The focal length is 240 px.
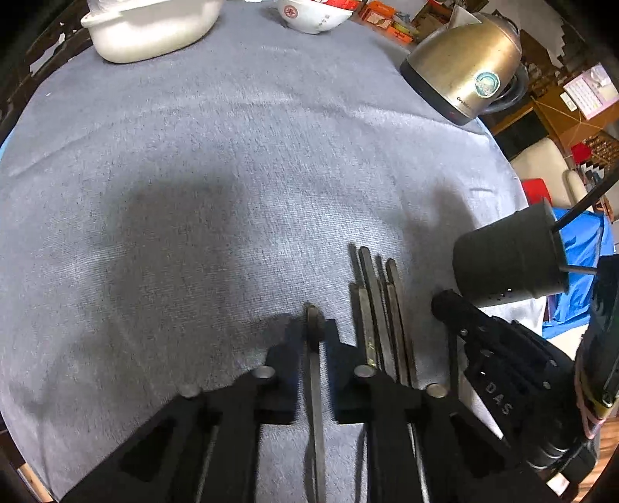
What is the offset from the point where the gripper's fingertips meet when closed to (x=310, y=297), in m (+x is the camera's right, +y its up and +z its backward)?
(0.001, 0.017, -0.004)

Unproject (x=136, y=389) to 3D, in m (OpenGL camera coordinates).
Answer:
(-0.092, -0.066, -0.089)

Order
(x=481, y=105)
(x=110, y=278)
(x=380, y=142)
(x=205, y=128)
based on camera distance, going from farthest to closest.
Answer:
(x=481, y=105) > (x=380, y=142) > (x=205, y=128) > (x=110, y=278)

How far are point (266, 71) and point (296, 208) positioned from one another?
0.521ft

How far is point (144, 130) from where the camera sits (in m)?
0.120

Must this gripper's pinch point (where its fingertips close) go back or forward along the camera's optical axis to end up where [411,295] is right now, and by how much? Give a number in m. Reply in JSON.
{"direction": "forward", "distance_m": 0.029}

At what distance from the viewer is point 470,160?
260mm

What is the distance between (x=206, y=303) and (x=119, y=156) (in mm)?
121

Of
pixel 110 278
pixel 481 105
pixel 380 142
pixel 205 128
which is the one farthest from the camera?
pixel 481 105

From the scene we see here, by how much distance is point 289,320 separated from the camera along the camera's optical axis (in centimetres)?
12.7

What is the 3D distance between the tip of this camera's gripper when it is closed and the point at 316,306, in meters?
0.013

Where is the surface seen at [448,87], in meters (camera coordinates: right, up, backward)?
(0.204, 0.259, -0.226)

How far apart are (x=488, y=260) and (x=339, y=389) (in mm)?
161

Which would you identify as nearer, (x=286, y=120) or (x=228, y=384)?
(x=228, y=384)

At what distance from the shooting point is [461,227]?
0.670 ft

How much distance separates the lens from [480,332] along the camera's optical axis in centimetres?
11.6

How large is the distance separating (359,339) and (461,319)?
0.239ft

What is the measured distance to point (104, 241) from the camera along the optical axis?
100mm

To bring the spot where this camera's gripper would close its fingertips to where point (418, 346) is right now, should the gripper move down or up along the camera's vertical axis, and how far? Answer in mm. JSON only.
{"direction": "down", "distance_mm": 24}

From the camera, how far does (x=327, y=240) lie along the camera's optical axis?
0.482 feet

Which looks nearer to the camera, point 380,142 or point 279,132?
point 279,132

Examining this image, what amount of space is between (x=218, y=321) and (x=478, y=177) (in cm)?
35.4

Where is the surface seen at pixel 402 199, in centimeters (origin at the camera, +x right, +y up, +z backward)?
(7.7, 5.5, -18.0)

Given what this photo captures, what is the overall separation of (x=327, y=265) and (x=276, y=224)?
3.9cm

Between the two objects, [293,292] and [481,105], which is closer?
[293,292]

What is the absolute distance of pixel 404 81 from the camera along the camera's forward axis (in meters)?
0.262

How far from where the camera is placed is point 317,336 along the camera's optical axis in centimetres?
12.7
